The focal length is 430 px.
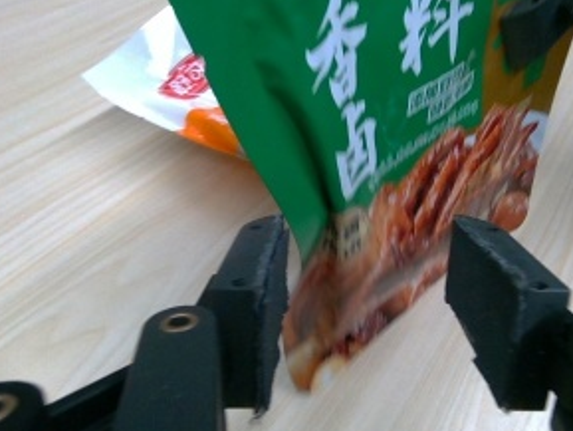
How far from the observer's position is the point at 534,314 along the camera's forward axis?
2.72 inches

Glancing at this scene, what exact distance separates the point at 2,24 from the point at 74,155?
0.160 m

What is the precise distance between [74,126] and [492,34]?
0.248m

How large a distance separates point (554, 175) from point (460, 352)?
6.02 inches

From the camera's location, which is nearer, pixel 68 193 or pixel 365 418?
pixel 365 418

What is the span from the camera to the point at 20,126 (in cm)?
28.3

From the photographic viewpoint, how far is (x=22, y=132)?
0.918 ft

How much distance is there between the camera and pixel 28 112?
29.1 cm

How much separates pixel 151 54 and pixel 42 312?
0.146 meters

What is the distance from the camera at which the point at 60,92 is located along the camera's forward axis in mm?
303

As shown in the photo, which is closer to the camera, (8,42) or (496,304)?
(496,304)

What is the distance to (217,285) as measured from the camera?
0.077m

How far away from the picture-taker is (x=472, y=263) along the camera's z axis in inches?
3.42

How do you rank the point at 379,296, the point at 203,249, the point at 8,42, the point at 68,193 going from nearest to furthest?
the point at 379,296
the point at 203,249
the point at 68,193
the point at 8,42

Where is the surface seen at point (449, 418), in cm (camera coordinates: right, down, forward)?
(7.2, 8.9, 18.1)

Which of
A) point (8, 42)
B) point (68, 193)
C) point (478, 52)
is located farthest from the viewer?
point (8, 42)

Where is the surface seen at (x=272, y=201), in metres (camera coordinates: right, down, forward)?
(-0.007, -0.008, 0.253)

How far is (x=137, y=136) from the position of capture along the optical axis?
0.281 m

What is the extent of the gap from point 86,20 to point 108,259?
0.229 meters

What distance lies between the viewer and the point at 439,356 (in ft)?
0.648

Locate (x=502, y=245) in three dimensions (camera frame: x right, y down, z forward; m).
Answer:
(0.044, 0.006, 0.084)

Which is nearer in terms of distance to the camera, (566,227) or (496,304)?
(496,304)

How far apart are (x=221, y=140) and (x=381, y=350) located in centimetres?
13.1
